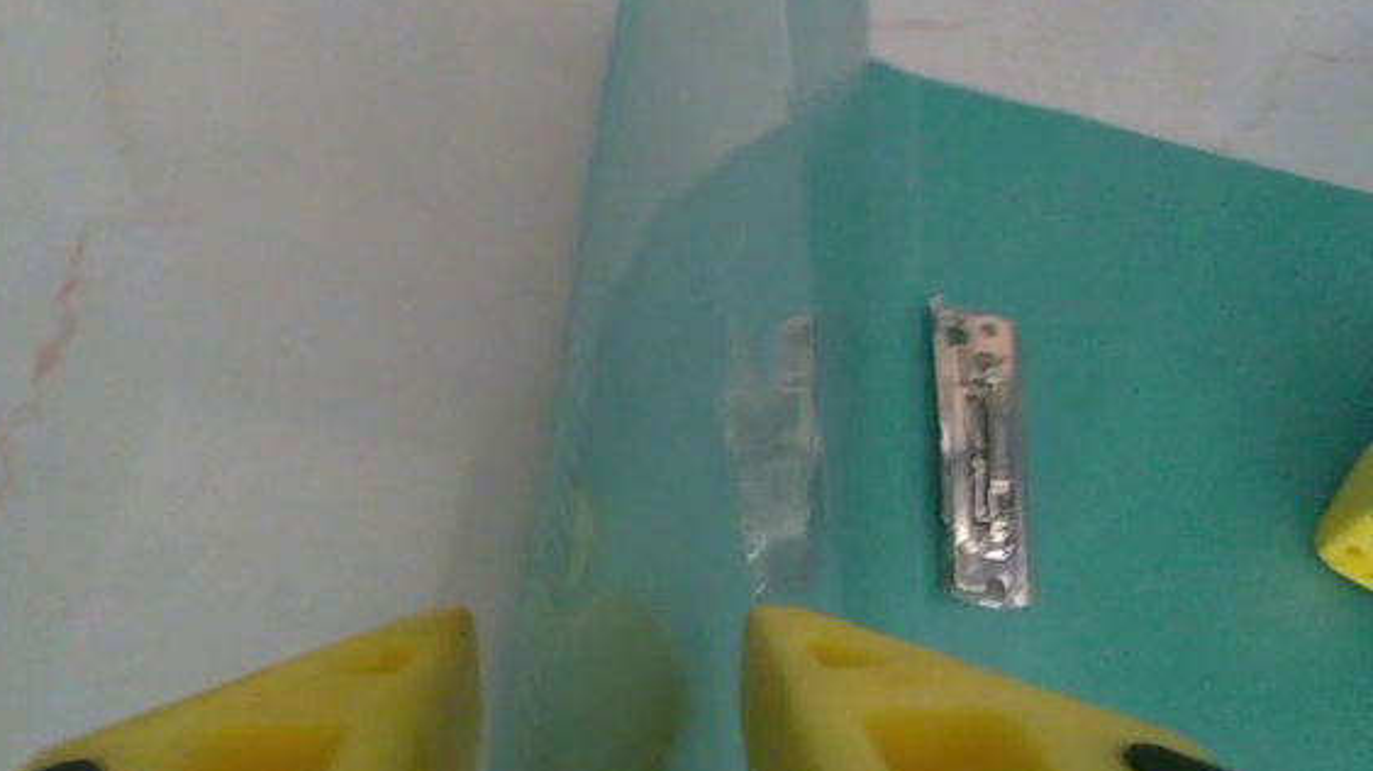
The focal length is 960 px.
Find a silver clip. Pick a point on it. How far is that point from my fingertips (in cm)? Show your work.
Where the fingertips would meet: pixel (609, 655), depth ≈ 9.4 cm
Silver clip: pixel (974, 347), depth ≈ 32.3 cm
Forward = object depth − fingertip depth = 32.3 − 9.4 = 22.9 cm
Right of the fingertips ≈ 12.7 cm
Down from the fingertips ≈ -1.8 cm
Straight-line distance = √(forward² + right² + down²) = √(22.9² + 12.7² + (-1.8)²) = 26.2 cm
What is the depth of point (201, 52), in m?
0.325
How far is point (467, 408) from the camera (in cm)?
28.4
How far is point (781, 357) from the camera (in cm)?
30.7
